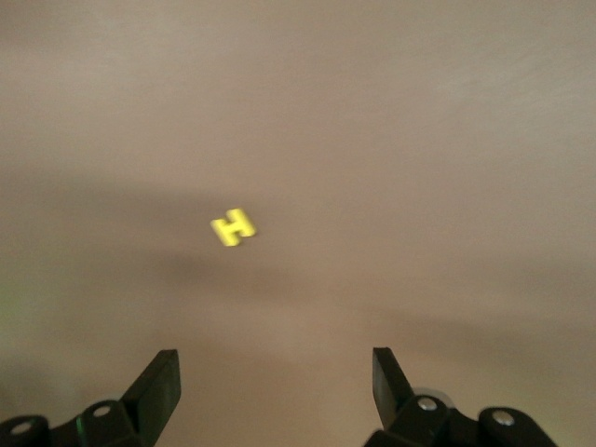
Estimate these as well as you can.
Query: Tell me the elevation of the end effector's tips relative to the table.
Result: 21.6 cm.
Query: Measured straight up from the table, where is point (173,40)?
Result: 0.0 cm.
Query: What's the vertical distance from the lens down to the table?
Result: 35.9 cm.
